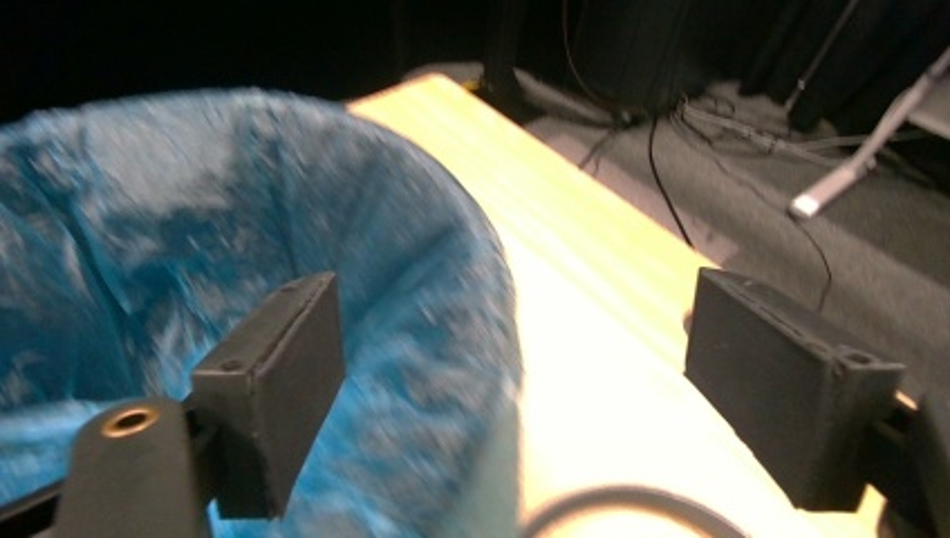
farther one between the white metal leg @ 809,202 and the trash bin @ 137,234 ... white metal leg
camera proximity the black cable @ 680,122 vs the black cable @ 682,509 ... black cable @ 682,509
